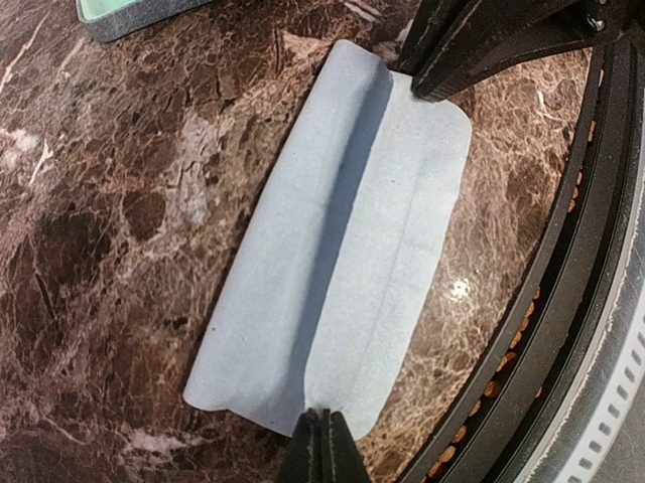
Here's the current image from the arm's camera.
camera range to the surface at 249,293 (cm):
10
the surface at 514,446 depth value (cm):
11
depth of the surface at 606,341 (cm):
12
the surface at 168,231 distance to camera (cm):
10
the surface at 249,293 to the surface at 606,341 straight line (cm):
17
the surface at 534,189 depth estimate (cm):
13
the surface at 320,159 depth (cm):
11
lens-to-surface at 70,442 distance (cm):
9
